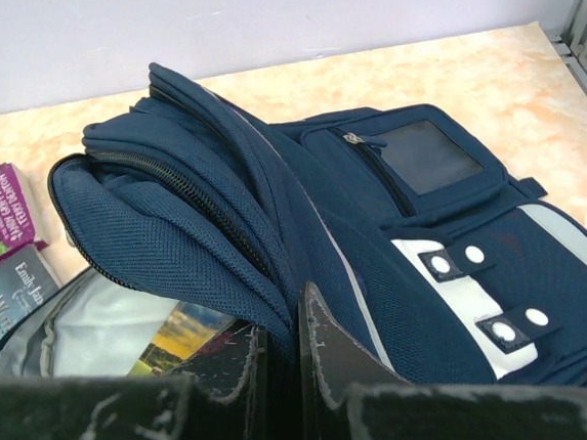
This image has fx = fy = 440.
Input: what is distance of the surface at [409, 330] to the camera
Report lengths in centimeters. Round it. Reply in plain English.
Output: The distance between the lens and the surface at [409, 330] is 26cm.
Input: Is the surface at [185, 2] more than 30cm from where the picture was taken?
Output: yes
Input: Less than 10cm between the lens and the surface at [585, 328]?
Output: no
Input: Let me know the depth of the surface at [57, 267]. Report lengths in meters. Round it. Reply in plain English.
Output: From the viewpoint of this photo, the surface at [57, 267] is 0.48m away.
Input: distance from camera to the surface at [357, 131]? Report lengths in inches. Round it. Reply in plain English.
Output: The camera sees the surface at [357, 131] at a depth of 18in.
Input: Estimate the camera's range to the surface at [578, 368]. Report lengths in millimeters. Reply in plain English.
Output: Seen from the camera, the surface at [578, 368] lies at a depth of 297mm.
